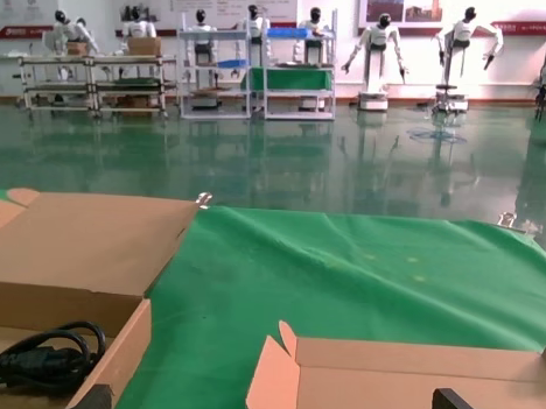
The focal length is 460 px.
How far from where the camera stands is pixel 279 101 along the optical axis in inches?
220.06

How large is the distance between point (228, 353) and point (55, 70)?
245.21 inches

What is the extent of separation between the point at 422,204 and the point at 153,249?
274.6cm

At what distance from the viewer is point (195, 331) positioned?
1.603 feet

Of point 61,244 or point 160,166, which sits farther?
point 160,166

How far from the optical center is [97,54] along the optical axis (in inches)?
218.18

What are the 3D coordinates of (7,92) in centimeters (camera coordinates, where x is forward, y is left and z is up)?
(601.2, 357.6, 151.1)

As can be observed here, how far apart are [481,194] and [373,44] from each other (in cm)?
270.6

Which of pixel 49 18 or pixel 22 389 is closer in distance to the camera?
pixel 22 389

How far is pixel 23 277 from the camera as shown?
47.4cm

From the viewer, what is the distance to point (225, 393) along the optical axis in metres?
0.406

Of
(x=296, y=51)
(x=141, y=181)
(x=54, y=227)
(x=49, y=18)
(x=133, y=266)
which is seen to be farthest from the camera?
(x=49, y=18)

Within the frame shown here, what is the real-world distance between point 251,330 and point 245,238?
20.8cm

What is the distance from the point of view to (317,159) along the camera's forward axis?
3965mm

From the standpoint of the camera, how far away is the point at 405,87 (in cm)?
572.5

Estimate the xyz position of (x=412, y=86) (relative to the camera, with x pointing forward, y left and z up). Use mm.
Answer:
(5712, -1715, 1453)

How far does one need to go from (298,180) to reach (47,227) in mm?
2924

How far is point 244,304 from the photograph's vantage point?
0.538m

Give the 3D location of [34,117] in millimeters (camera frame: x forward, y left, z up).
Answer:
(5501, 2932, 1076)

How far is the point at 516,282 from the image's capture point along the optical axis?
0.590m

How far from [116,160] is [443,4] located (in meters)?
4.176

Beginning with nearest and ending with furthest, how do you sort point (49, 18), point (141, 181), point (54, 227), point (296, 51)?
point (54, 227)
point (141, 181)
point (296, 51)
point (49, 18)

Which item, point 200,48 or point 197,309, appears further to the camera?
point 200,48
